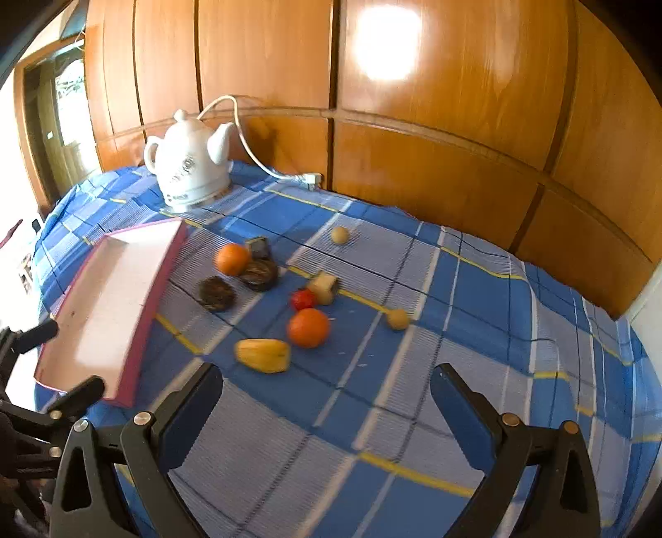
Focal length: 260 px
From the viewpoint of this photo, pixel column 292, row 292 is 11.8 inches away.
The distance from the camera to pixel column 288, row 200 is 17.5 inches.
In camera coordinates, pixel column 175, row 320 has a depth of 10.1 inches.
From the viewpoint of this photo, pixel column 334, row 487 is 6.2 inches away.
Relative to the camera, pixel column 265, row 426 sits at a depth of 7.6 inches.
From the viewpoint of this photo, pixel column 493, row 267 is 13.5 inches away.
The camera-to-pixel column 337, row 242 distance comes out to 14.0 inches.
